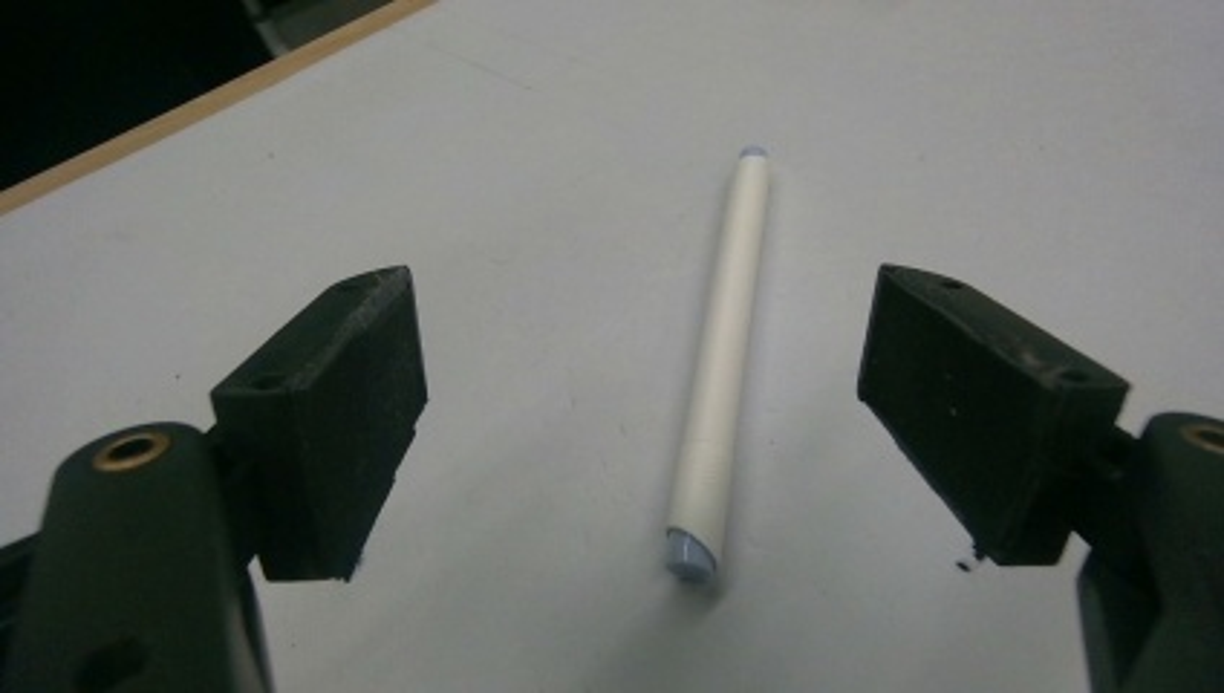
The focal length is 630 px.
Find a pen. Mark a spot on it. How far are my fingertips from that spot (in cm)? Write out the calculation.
Where the fingertips would meet: at (640, 320), depth ≈ 10.8 cm
Pen: at (717, 371), depth ≈ 16.7 cm
Ahead = object depth - fingertip depth = 16.7 - 10.8 = 5.9 cm
Right of the fingertips ≈ 2.3 cm
Down from the fingertips ≈ 1.1 cm
Total distance = √(ahead² + right² + down²) = √(5.9² + 2.3² + 1.1²) = 6.4 cm
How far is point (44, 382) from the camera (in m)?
0.225
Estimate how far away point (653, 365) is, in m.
0.179
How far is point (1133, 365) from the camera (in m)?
0.152
